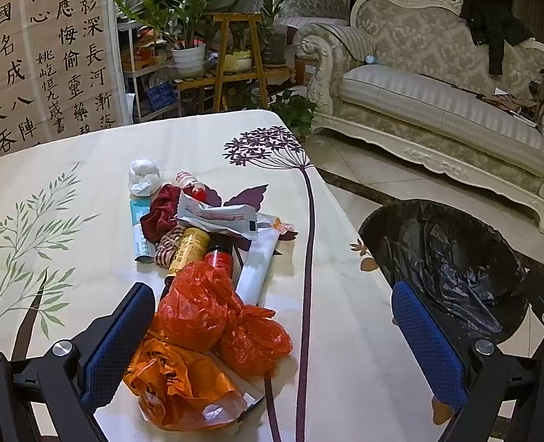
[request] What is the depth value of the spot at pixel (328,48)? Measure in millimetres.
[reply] It's roughly 1364 mm from the lens.
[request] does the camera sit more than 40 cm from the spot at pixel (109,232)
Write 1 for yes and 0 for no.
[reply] 0
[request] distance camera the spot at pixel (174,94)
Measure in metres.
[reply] It's 1.388 m away.
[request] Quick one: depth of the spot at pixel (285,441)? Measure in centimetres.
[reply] The spot at pixel (285,441) sits about 13.7 cm away.
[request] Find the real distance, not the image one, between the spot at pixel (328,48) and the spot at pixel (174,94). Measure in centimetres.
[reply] Estimated: 86.3 cm.
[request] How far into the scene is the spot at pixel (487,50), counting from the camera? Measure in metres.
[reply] 1.280 m.
